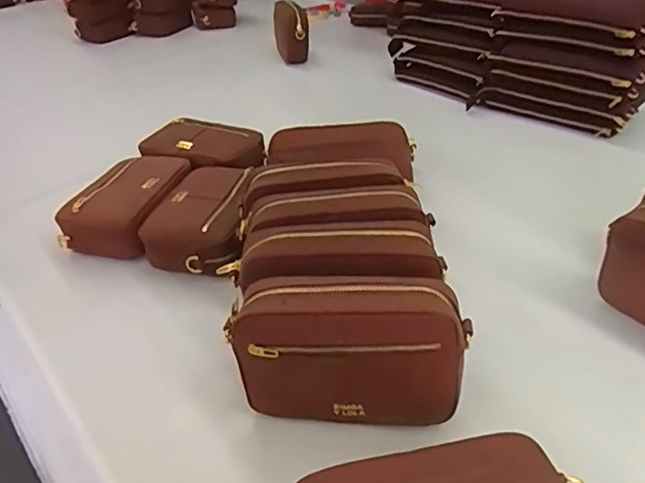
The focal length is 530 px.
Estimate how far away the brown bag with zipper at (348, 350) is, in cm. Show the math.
Edge pixels: (224, 332), (473, 332)
Physical size ≈ 22.0 cm
Size in the image = 473 - 224 = 249 px
Distance = focal length * physical size / size in the image = 530 * 22.0 / 249 = 46.8 cm
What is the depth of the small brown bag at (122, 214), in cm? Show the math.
Edge pixels: (59, 242), (189, 162)
Physical size ≈ 21.8 cm
Size in the image = sqrt((189 - 59)^2 + (242 - 162)^2) = 153 px
Distance = focal length * physical size / size in the image = 530 * 21.8 / 153 = 75.5 cm
